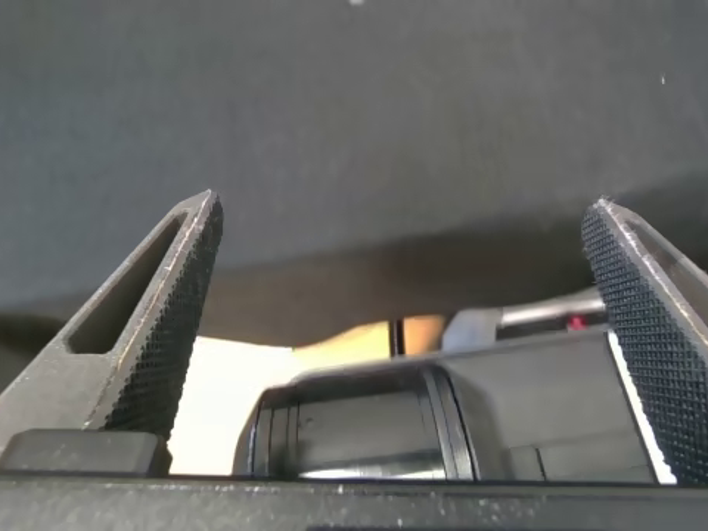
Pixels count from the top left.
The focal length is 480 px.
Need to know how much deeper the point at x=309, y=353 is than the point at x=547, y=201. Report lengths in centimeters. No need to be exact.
7 cm

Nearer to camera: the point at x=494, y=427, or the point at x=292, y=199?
the point at x=494, y=427

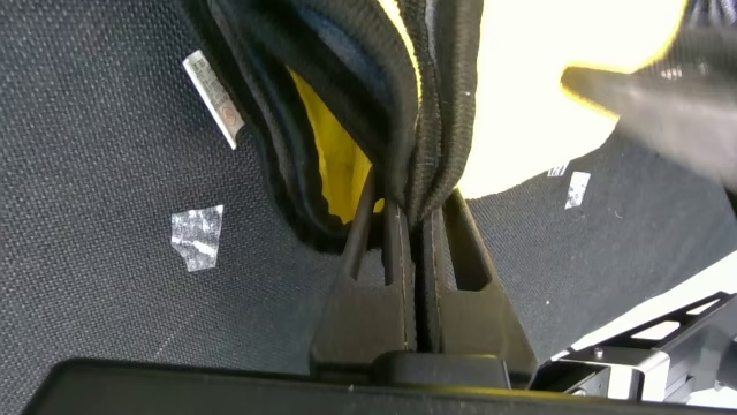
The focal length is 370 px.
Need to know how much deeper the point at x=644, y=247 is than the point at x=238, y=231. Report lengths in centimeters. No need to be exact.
19 cm

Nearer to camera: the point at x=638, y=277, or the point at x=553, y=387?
the point at x=638, y=277

